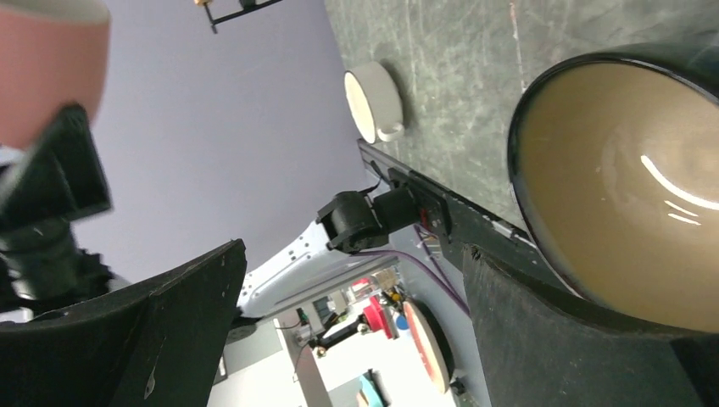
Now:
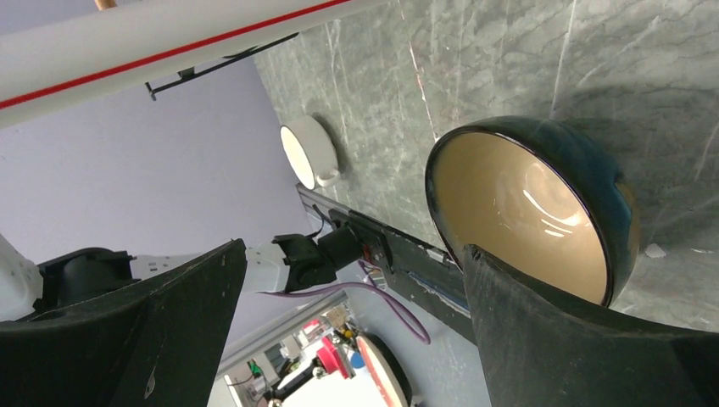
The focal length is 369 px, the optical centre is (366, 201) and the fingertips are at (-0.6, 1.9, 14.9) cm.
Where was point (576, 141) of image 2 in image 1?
out of view
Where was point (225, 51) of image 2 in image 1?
out of view
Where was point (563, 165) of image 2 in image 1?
out of view
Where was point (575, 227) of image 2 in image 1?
[716, 212]
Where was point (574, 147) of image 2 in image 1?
out of view
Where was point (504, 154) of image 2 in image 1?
[627, 102]
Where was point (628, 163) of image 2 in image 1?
out of view
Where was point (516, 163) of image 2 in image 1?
[641, 117]
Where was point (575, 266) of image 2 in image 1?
[703, 262]
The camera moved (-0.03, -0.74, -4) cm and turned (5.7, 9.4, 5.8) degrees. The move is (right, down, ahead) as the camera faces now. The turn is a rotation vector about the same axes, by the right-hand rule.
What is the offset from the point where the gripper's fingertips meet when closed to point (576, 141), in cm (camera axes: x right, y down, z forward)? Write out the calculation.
Same point in image 1: out of view, so can't triangulate
Depth by eye ≈ 17.0 cm
Right of the camera = (x - centre x) * depth / focal length = (576 - 366) * 17.0 / 369 = 9.7 cm
Down from the camera = (y - centre y) * depth / focal length = (141 - 201) * 17.0 / 369 = -2.8 cm
From the fingertips = (right, down, depth) - fingertips = (9.7, -2.8, 17.0) - (-0.6, 1.9, 14.9) = (10.3, -4.7, 2.1) cm
Between the fingers? no
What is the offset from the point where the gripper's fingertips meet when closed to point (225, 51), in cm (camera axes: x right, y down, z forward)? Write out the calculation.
Same point in image 1: out of view, so can't triangulate
Depth by eye ≈ 14.2 cm
Right of the camera = (x - centre x) * depth / focal length = (225 - 366) * 14.2 / 369 = -5.4 cm
Down from the camera = (y - centre y) * depth / focal length = (51 - 201) * 14.2 / 369 = -5.8 cm
From the fingertips = (right, down, depth) - fingertips = (-5.4, -5.8, 14.2) - (-0.6, 1.9, 14.9) = (-4.8, -7.7, -0.7) cm
Between the fingers? no
